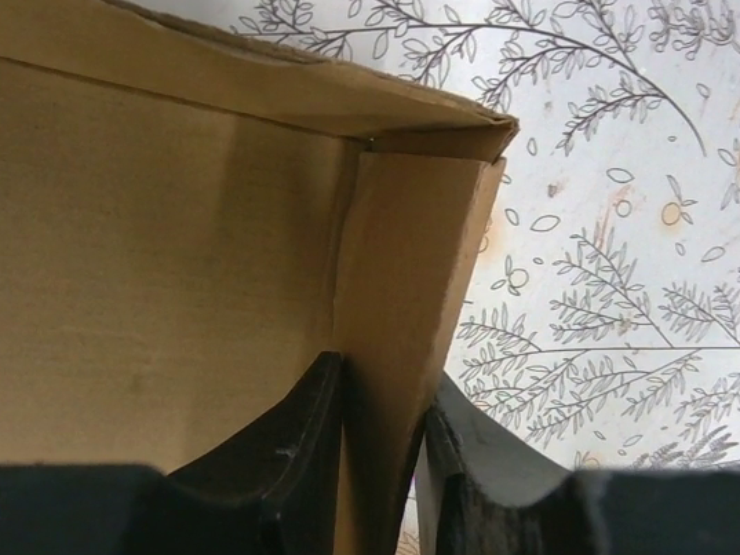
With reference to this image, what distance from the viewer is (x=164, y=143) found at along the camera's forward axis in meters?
0.138

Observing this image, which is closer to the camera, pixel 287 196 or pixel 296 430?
pixel 296 430

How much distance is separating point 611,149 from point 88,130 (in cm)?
15.0

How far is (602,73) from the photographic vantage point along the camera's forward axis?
0.595 feet

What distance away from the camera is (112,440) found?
5.96 inches

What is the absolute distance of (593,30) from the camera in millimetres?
177

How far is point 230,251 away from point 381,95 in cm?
6.3

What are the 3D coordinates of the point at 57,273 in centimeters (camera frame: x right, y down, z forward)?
(-7.1, -0.1, 13.7)

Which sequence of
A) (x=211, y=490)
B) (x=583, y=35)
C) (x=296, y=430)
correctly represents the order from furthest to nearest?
(x=583, y=35)
(x=296, y=430)
(x=211, y=490)

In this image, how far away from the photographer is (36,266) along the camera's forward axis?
135 millimetres

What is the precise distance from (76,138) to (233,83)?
39 mm

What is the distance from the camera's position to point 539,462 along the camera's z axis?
0.263 feet

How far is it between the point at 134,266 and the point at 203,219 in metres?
0.020

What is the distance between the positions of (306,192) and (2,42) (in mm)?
70

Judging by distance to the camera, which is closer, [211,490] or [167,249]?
[211,490]

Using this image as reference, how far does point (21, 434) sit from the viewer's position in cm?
14.2

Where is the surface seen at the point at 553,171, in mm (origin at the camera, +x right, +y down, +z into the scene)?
(56, -32, 182)

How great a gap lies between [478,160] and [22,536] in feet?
0.279

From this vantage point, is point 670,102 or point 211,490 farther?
point 670,102

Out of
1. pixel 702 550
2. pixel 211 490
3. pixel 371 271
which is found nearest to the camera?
pixel 702 550

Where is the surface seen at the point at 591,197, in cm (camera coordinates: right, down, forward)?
(7.1, -2.6, 19.0)

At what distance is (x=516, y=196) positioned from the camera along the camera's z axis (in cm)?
17.9

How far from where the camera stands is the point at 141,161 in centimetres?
13.7
